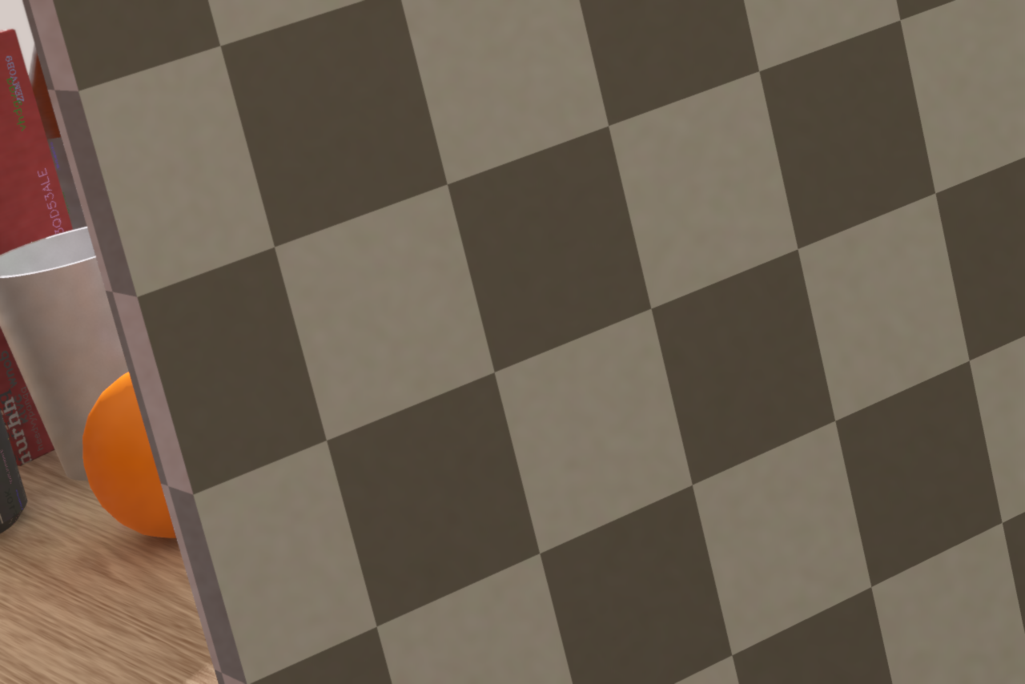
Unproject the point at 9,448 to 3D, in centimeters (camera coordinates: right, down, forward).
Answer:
(-22.8, 4.8, 121.5)

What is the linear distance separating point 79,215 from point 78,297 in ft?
1.01

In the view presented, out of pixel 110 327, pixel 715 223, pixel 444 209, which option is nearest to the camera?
pixel 444 209

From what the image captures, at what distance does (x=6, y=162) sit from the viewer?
4.283ft

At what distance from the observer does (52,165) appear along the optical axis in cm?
132.5

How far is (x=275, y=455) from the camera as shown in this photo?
0.69 metres

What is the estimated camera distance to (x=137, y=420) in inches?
43.34

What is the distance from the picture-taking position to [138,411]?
3.618ft

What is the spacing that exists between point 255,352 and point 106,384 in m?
0.57

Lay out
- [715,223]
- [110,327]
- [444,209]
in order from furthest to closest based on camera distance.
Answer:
[110,327]
[715,223]
[444,209]

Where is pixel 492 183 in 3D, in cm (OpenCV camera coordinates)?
(-0.5, -4.3, 71.8)

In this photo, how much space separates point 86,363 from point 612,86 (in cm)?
55.2

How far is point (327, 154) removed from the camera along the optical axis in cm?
69.1

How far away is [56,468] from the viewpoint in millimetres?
1295

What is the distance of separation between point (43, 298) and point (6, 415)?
107 millimetres

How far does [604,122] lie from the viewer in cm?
73.5

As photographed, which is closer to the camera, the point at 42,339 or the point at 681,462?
the point at 681,462

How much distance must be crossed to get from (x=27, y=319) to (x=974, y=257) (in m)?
0.56

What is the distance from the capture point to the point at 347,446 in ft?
2.31

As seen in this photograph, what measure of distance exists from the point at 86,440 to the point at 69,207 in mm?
427

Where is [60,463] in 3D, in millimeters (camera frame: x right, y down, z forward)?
(-219, 59, 1302)

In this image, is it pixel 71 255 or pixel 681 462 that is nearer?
pixel 681 462

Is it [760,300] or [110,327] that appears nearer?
[760,300]
